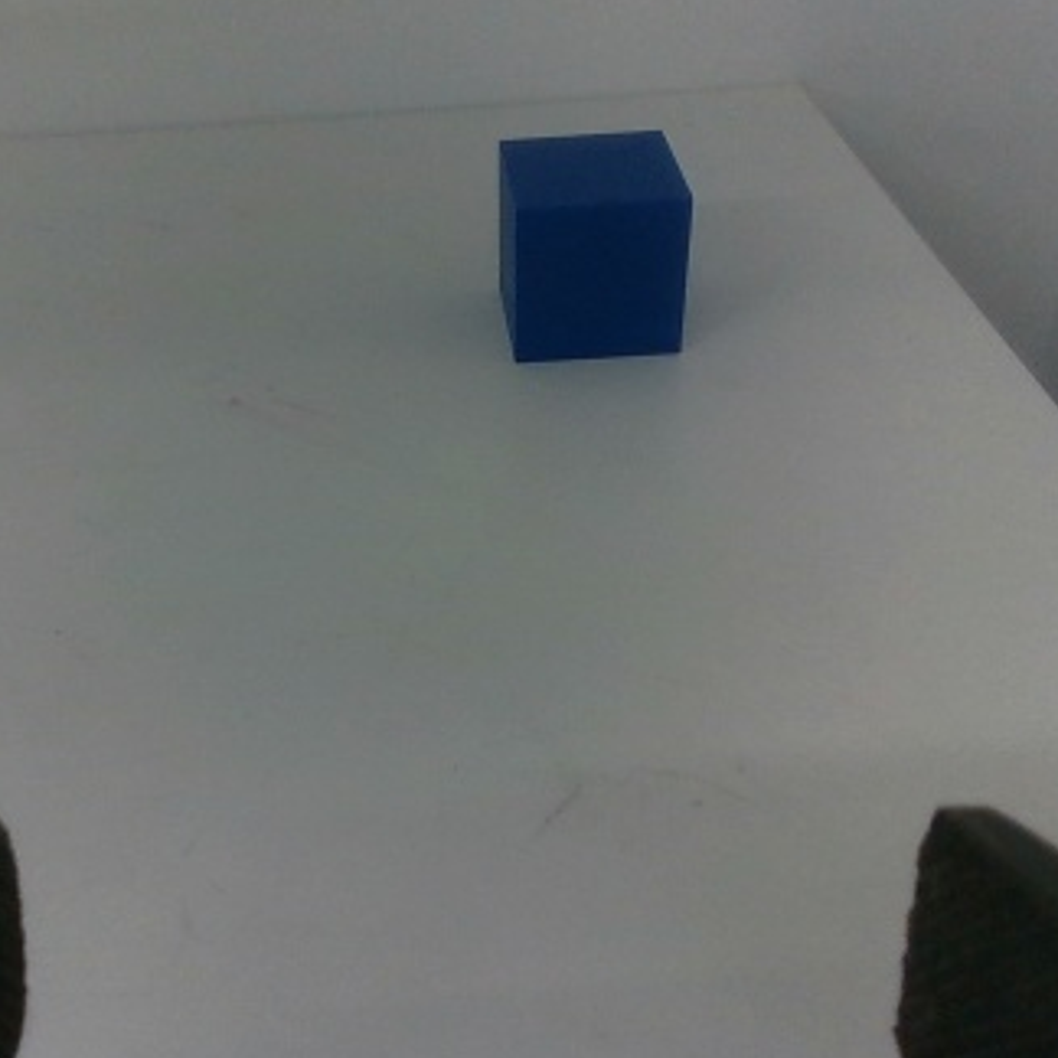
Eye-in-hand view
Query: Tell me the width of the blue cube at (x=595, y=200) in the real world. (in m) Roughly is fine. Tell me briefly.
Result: Measured across, the blue cube at (x=595, y=200) comes to 0.05 metres.
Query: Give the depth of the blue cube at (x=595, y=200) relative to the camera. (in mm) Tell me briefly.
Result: From where the picture was taken, the blue cube at (x=595, y=200) is about 421 millimetres away.
